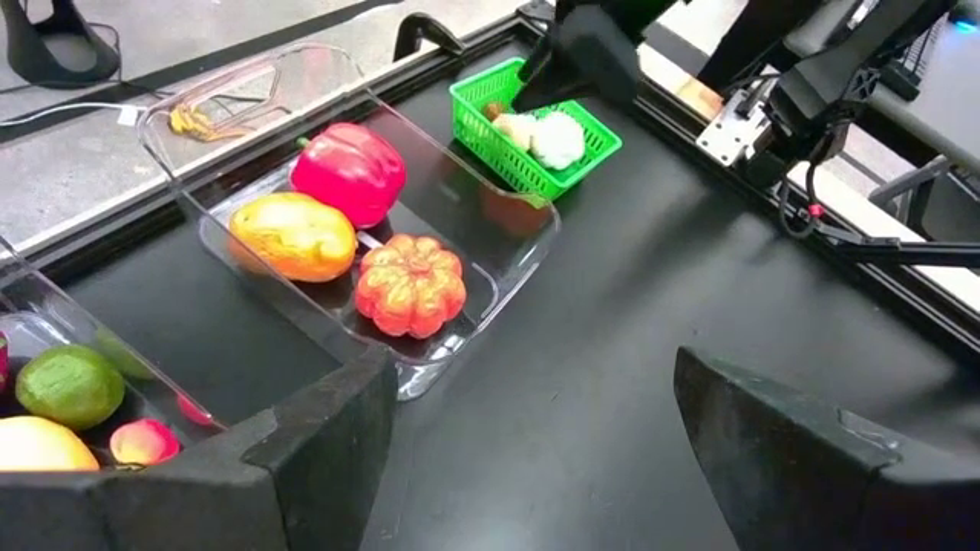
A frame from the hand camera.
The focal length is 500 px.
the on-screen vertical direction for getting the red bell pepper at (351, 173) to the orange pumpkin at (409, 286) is down
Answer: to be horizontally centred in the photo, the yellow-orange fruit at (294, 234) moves right.
